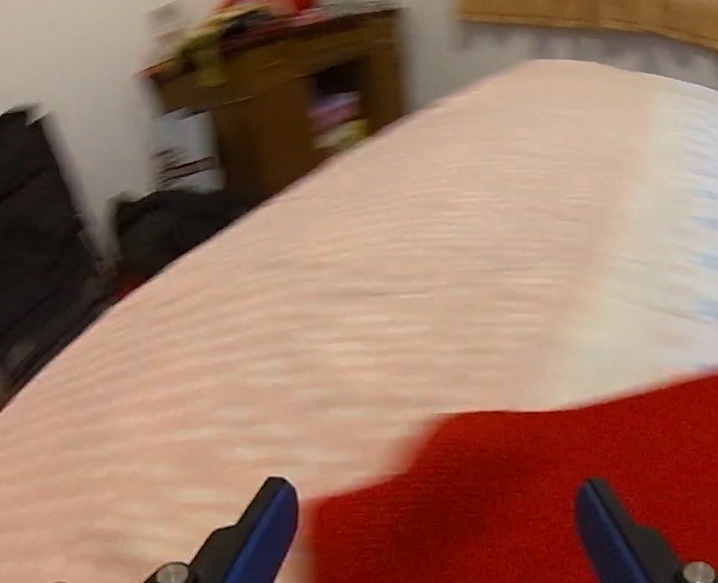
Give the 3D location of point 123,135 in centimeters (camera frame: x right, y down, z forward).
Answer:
(-99.1, -67.6, 160.5)

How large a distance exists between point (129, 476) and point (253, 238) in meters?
0.248

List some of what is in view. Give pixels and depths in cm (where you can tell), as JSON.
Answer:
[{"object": "wooden cabinet", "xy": [298, 80], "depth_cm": 158.1}, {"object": "black chair", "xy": [7, 232]}, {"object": "pink cover", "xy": [337, 276], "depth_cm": 32.5}, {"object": "red sleeve", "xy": [519, 518], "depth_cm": 15.1}]

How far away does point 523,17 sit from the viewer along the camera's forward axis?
1.715 m

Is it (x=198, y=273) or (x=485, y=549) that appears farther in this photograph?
(x=198, y=273)

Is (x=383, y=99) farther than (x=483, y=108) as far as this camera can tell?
Yes

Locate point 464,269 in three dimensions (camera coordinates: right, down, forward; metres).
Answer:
(0.073, -0.016, 0.307)

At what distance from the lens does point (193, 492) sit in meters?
0.197

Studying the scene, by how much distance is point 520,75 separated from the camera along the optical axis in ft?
3.011

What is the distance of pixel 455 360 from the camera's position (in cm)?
23.6

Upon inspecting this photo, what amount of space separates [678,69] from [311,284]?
2.116 meters

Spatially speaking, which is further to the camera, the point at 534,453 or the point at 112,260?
the point at 112,260

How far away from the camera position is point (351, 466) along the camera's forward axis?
0.194 meters

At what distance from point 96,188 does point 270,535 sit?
1880mm

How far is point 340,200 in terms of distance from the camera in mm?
440

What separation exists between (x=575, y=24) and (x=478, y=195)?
184.3 cm

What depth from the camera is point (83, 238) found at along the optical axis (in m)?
1.354

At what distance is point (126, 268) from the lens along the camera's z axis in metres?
1.482
